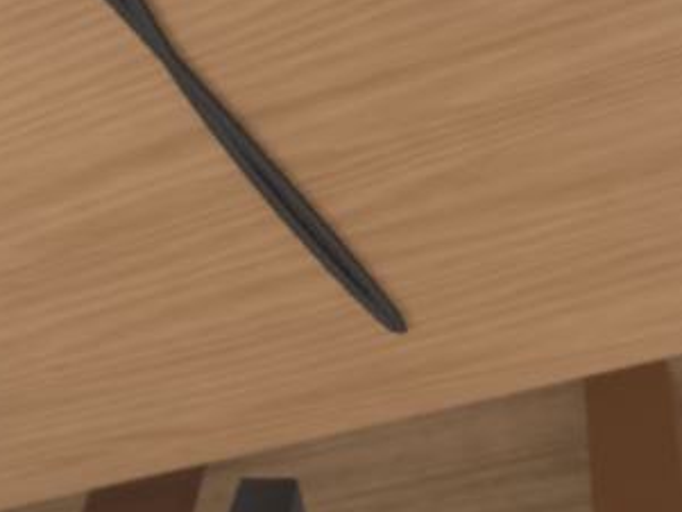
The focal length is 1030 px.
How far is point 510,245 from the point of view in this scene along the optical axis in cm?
41.8

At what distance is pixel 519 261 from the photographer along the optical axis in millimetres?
423

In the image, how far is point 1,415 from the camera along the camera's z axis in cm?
53.6

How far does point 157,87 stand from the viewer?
1.268ft

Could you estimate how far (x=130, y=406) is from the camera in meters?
0.52

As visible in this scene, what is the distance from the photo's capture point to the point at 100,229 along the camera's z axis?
17.33 inches

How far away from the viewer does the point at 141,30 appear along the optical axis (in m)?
0.36

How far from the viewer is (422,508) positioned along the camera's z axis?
2.08 metres
